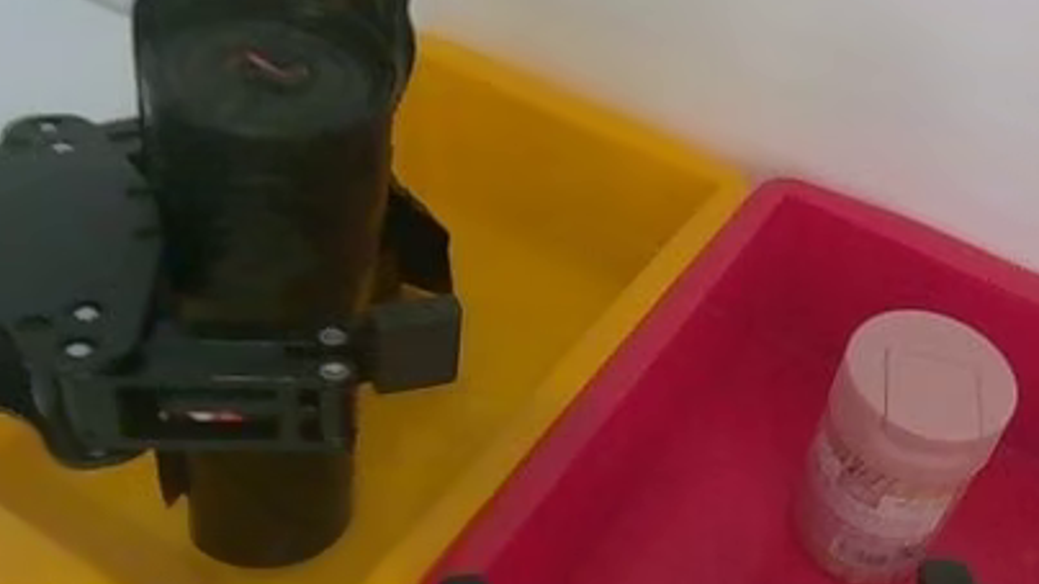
real length of the pink bottle? -> 9.0 cm.
How wide do my fingers need to spread to hold the pink bottle? -> 4.7 cm.
